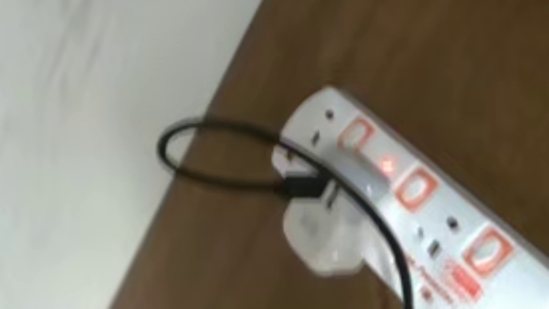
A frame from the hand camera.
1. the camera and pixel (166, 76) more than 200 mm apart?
Yes
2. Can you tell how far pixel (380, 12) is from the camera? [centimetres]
42.3 cm from the camera.
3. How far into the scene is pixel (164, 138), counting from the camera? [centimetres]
About 52.5 cm.
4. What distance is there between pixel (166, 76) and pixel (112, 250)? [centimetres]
17.1 cm or so.
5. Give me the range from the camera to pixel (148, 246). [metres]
About 0.574 m.
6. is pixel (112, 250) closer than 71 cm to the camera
Yes
